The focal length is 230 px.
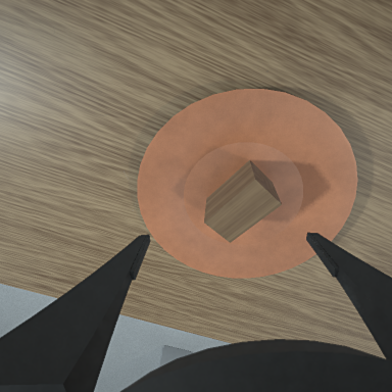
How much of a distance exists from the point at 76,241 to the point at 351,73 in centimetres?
41.7

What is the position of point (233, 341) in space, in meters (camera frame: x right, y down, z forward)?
(0.079, 0.305, 0.473)

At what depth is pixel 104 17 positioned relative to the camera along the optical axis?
0.709 feet

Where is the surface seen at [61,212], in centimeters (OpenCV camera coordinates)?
(-19.2, 2.4, 34.0)

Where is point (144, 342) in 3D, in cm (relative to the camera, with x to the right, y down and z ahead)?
(-43.2, 124.7, 196.7)

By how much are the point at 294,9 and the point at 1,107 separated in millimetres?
321

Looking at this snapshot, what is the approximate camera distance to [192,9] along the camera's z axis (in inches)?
8.08

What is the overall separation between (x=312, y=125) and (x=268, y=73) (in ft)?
0.232

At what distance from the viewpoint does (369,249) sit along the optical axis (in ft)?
1.049

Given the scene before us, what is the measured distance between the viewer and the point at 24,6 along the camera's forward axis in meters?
0.219

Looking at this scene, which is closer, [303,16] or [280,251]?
[303,16]

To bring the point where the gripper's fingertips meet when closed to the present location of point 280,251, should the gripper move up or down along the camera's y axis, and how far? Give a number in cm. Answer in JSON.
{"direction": "down", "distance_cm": 6.1}

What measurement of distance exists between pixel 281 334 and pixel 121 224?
0.380m

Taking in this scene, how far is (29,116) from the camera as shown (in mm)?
272

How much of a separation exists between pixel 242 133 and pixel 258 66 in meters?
0.066

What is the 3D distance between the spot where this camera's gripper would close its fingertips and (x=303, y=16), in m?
0.216

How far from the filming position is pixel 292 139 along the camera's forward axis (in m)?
0.243

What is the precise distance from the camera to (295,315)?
1.348ft

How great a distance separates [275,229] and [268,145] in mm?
124

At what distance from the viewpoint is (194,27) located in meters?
0.211

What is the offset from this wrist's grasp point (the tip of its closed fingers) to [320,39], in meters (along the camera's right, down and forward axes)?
(0.099, -0.166, 0.094)

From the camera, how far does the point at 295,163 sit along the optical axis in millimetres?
262
